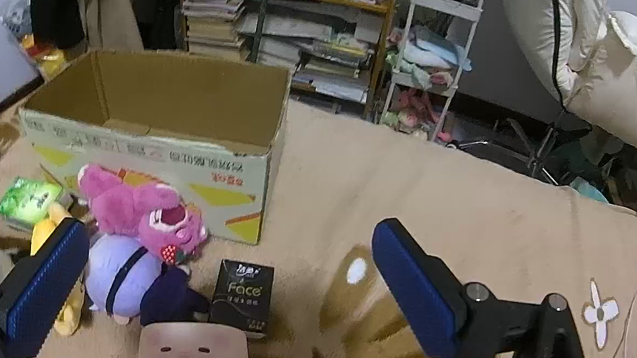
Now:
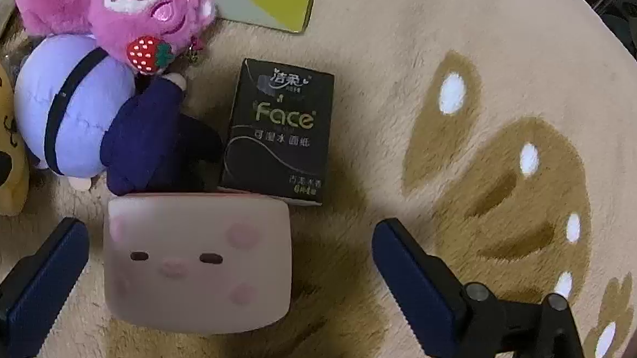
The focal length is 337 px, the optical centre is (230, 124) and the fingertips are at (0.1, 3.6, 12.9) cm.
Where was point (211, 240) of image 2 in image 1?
[204, 342]
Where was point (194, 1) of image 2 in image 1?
[197, 227]
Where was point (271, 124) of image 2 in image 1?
[236, 293]
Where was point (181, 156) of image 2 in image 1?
[186, 308]
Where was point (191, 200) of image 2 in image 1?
[193, 324]
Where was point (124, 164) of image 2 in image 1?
[153, 310]
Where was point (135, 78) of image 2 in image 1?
[161, 265]
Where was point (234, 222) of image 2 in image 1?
[217, 334]
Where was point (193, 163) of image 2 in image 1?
[193, 313]
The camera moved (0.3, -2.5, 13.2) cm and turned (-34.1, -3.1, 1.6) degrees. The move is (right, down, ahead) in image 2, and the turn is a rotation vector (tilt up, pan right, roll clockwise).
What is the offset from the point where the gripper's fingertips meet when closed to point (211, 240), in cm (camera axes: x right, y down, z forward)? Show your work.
Same point in image 1: (204, 342)
Lens distortion: too large to triangulate
Depth by eye ≈ 11.0 cm
Right of the camera ≈ -0.6 cm
Down from the camera ≈ 4.0 cm
Offset = (right, down, depth) - fingertips = (-0.6, 4.0, 11.0) - (0.1, 3.6, 12.9) = (-0.7, 0.4, -1.9) cm
Between the fingers? yes
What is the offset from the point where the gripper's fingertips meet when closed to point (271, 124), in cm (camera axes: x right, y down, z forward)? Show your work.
Same point in image 1: (236, 293)
Lens distortion: too large to triangulate
Depth by eye ≈ 15.1 cm
Right of the camera = (x - centre x) × depth / focal length = (271 - 230) × 15.1 / 337 = 1.8 cm
Down from the camera = (y - centre y) × depth / focal length = (124 - 124) × 15.1 / 337 = 0.0 cm
Offset = (right, down, depth) - fingertips = (1.8, 0.0, 15.1) - (0.1, 3.6, 12.9) = (1.7, -3.6, 2.2) cm
Between the fingers? no
